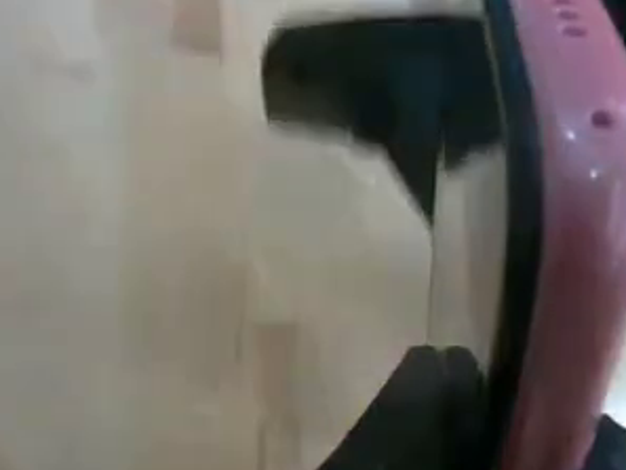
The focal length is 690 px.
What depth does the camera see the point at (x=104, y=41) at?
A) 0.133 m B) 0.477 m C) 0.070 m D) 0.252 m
D
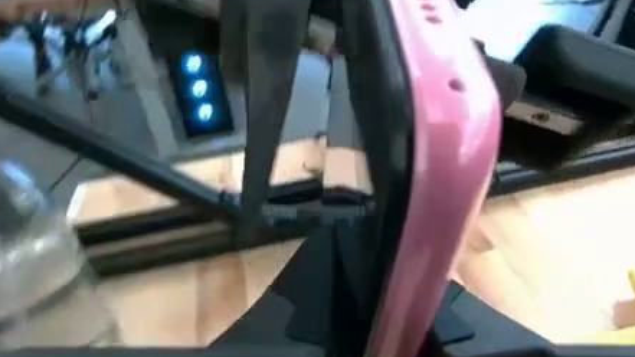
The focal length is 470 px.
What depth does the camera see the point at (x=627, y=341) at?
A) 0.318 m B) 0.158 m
A
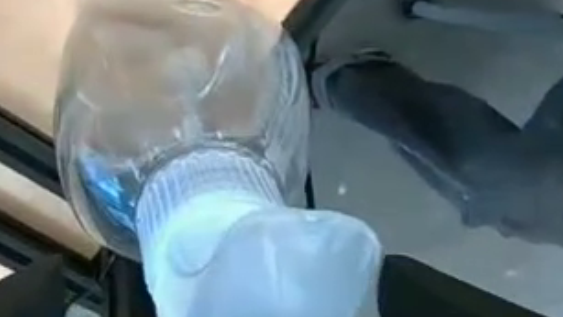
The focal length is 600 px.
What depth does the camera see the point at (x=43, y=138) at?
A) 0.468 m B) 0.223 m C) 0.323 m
C
